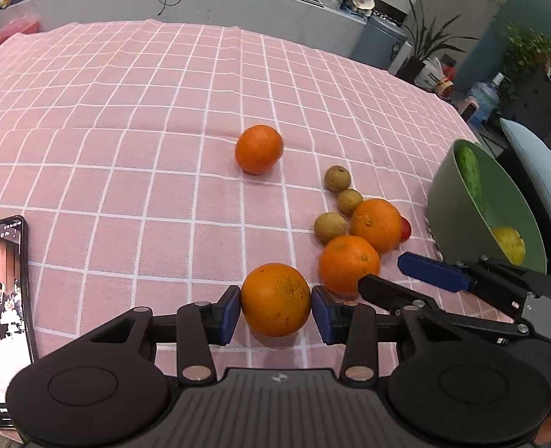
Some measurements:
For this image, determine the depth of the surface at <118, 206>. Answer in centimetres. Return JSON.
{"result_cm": 19.0}
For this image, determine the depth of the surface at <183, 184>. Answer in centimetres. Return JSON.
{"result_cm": 21.7}
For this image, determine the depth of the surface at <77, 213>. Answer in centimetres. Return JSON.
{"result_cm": 17.6}
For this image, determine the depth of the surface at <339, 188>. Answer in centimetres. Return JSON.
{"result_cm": 24.7}
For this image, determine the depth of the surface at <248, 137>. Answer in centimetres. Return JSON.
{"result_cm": 21.7}
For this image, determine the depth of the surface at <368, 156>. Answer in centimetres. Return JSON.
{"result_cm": 31.0}
